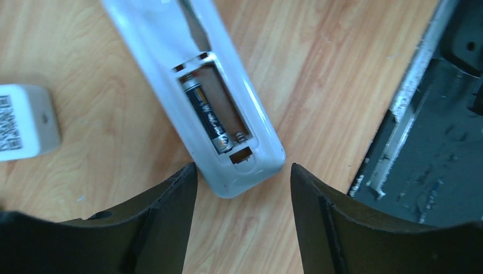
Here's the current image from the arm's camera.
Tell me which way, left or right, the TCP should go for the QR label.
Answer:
The QR label lies to the gripper's left.
